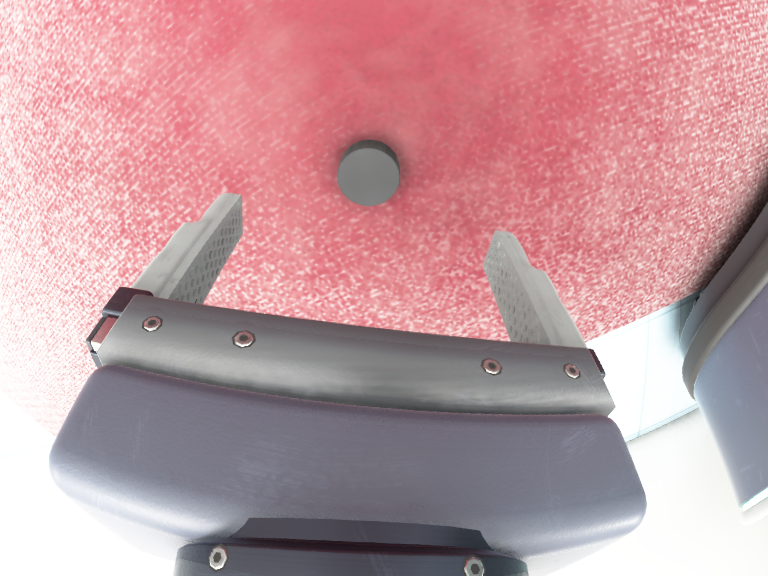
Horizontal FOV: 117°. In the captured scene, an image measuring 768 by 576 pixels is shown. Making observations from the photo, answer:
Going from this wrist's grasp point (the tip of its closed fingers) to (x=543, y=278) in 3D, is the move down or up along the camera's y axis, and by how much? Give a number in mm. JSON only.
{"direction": "down", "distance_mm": 22}

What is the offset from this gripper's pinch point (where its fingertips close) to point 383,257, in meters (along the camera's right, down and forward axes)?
(0.007, 0.003, 0.117)

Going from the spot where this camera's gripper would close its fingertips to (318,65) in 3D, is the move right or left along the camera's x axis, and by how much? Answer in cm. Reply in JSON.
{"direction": "left", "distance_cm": 3.2}

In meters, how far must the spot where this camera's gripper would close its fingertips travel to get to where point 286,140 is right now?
0.11

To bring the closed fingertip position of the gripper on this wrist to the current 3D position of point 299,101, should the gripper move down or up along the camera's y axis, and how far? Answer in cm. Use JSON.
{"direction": "up", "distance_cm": 8.9}

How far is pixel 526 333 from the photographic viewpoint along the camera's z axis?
4.78 inches

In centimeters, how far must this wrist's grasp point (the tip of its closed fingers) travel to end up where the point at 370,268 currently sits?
12.3

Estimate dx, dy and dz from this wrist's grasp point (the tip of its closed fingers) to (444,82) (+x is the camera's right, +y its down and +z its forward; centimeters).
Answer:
(4.3, -9.8, 3.9)

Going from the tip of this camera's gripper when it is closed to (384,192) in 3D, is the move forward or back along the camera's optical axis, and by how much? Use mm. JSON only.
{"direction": "forward", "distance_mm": 64}

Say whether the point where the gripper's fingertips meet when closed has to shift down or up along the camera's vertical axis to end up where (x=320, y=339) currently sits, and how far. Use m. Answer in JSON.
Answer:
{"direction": "down", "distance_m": 0.036}

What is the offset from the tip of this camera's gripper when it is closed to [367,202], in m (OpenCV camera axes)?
(-0.003, -0.028, 0.068)

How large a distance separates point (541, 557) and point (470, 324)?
0.27 m

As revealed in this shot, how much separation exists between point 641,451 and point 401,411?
2.208 feet

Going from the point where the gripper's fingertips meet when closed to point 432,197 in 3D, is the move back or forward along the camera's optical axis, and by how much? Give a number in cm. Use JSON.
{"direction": "forward", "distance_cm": 8.7}

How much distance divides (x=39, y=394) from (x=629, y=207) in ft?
2.78

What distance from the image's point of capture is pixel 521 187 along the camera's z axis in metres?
0.24

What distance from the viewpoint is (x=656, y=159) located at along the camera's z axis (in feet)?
0.72

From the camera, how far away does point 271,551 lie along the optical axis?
35 mm

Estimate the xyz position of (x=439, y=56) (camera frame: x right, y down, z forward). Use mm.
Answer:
(33, -136, 191)

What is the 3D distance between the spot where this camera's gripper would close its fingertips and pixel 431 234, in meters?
0.11
